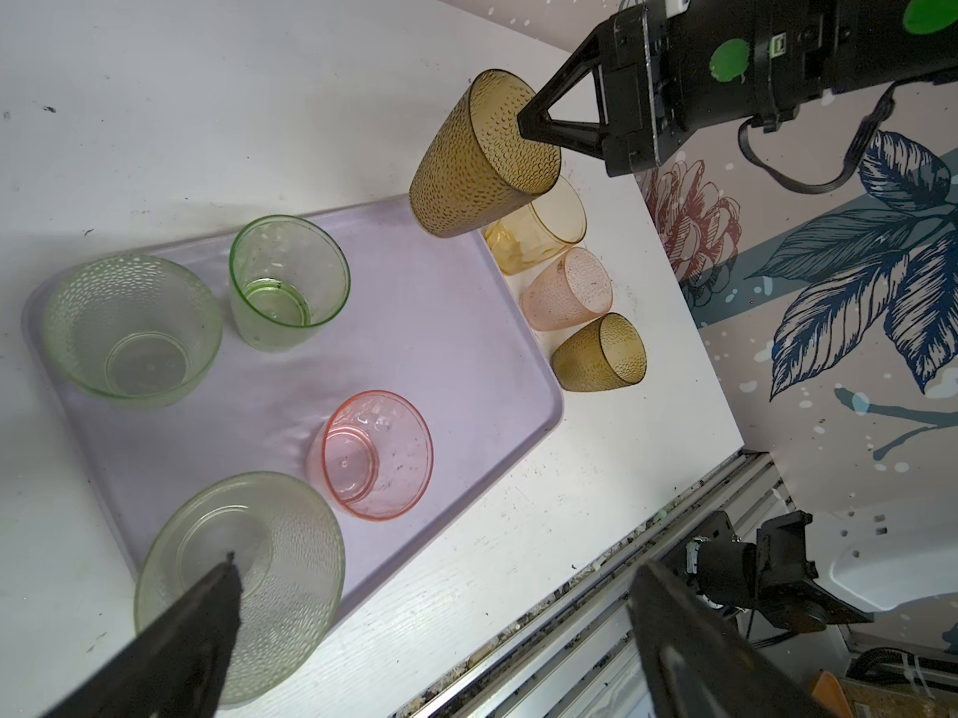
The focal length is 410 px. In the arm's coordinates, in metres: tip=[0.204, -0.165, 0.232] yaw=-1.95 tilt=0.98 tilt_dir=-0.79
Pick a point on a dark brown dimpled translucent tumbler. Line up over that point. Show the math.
Dark brown dimpled translucent tumbler: pixel (460, 180)
Going straight down, the gripper lands at: (304, 559)
Offset right in the image ≈ 0.064 m
Offset up in the image ≈ 0.202 m
Image right, in the arm's axes = (cos(yaw), sin(yaw)) = (cos(-1.95), sin(-1.95)) = (-0.370, -0.929)
Image up, in the arm's axes = (-sin(yaw), cos(yaw)) = (0.929, -0.370)
Move = offset right × image right + offset up × image up = 0.064 × (-0.370, -0.929) + 0.202 × (0.929, -0.370) = (0.164, -0.134) m
Goal = tip + move = (0.204, -0.165) + (0.164, -0.134) = (0.368, -0.299) m
Distance to move = √(0.164² + (-0.134)²) = 0.212 m
Lined up before moving (within 0.02 m)? 0.212 ≥ 0.02, so no
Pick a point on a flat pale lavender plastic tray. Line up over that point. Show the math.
Flat pale lavender plastic tray: pixel (440, 323)
Going straight down, the gripper lands at: (304, 559)
Offset right in the image ≈ 0.138 m
Offset up in the image ≈ 0.188 m
Image right, in the arm's axes = (cos(yaw), sin(yaw)) = (cos(-1.95), sin(-1.95)) = (-0.370, -0.929)
Image up, in the arm's axes = (-sin(yaw), cos(yaw)) = (0.929, -0.370)
Move = offset right × image right + offset up × image up = 0.138 × (-0.370, -0.929) + 0.188 × (0.929, -0.370) = (0.124, -0.198) m
Goal = tip + move = (0.204, -0.165) + (0.124, -0.198) = (0.328, -0.363) m
Distance to move = √(0.124² + (-0.198)²) = 0.234 m
Lined up before moving (within 0.02 m)? 0.234 ≥ 0.02, so no
